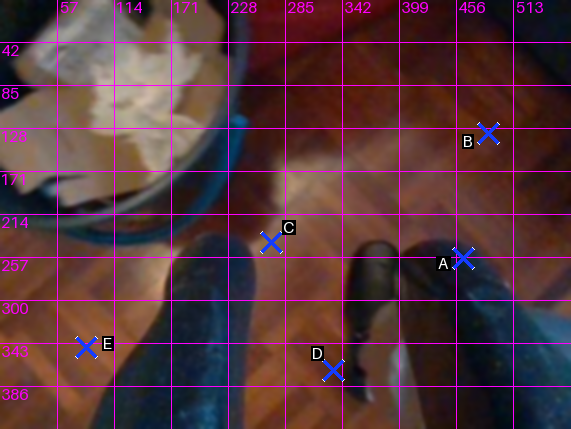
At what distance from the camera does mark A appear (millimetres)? 87 mm
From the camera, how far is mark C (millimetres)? 654 mm
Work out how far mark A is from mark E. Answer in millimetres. 665 mm
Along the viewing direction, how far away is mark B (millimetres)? 652 mm
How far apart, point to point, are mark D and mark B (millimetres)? 363 mm
